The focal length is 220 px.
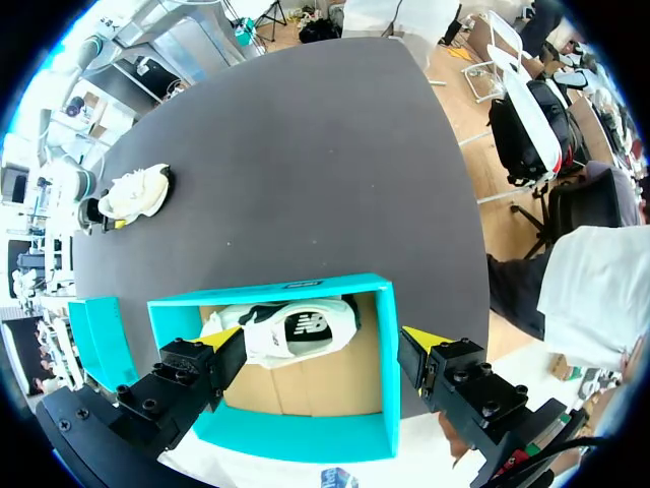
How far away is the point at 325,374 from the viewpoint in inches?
13.91

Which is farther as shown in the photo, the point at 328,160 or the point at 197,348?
the point at 328,160

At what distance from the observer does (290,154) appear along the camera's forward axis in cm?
38.8

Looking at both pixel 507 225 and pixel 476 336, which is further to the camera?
pixel 507 225

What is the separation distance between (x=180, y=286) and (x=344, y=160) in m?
0.444

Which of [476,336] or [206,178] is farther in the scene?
[206,178]

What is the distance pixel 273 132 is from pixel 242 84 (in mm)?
224

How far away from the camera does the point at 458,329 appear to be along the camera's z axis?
1.093 feet

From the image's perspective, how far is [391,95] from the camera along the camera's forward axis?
1.213 feet

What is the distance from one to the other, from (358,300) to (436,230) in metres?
0.189

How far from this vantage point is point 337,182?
37.4 cm

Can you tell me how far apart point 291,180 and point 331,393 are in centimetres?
41.7

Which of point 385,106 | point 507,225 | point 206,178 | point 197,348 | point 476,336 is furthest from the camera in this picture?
point 507,225

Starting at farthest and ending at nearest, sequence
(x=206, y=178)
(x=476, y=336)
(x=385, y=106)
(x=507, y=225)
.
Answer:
(x=507, y=225)
(x=206, y=178)
(x=385, y=106)
(x=476, y=336)

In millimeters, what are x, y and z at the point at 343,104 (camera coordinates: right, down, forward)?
(44, -308, 381)

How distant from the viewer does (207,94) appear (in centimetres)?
43.3

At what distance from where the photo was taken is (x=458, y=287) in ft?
1.109

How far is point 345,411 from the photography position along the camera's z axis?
1.122 ft

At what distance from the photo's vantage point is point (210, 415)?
325mm

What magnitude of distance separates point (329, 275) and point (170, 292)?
0.382m

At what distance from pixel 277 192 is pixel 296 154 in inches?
3.36

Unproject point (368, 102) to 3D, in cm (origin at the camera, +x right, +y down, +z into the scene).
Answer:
(9.7, -31.5, 37.5)

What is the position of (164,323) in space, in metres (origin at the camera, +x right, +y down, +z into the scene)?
(-0.277, 0.130, 0.283)
